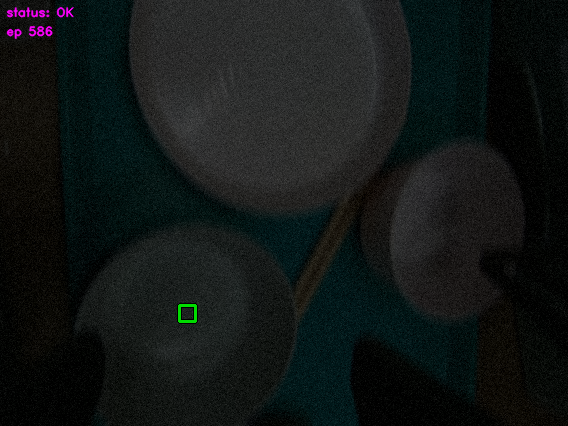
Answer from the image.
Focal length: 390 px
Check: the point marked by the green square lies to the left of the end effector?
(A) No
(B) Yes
B
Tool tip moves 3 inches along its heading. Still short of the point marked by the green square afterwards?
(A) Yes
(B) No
A
